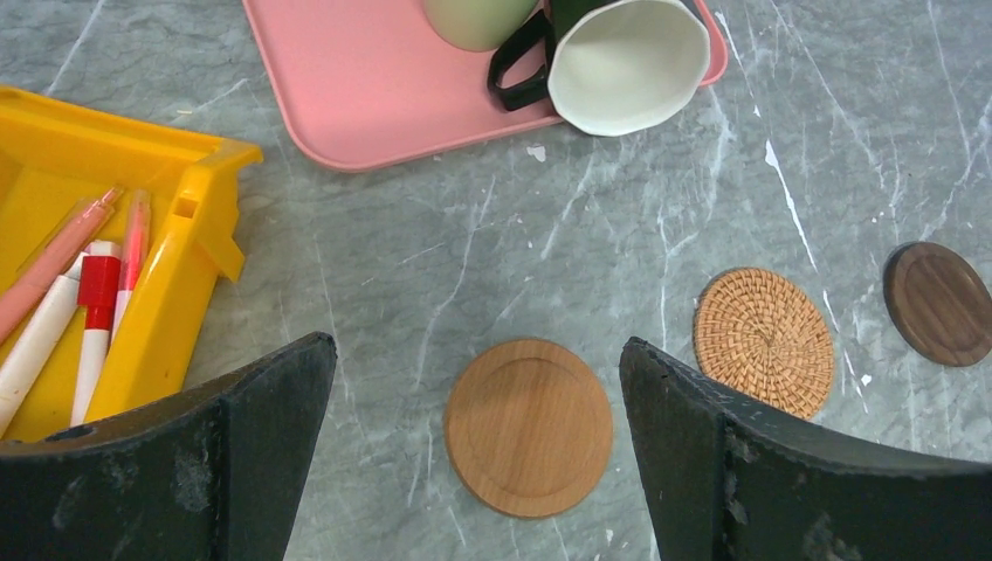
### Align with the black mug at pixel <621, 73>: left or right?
Right.

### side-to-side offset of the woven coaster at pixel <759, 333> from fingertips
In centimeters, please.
Roughly 16.9 centimeters right for the woven coaster at pixel <759, 333>.

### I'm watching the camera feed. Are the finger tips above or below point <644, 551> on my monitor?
The finger tips appear above point <644, 551> in the photo.

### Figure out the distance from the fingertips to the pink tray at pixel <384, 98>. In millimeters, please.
Distance is 204 millimeters.

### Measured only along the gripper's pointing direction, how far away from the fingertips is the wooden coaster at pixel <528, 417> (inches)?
Around 1.2 inches forward.

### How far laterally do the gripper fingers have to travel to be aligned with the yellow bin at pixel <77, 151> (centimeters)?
Approximately 18.3 centimeters left.

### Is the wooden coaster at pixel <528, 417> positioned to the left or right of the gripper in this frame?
Right, no doubt.

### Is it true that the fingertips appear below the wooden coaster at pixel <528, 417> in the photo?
No.

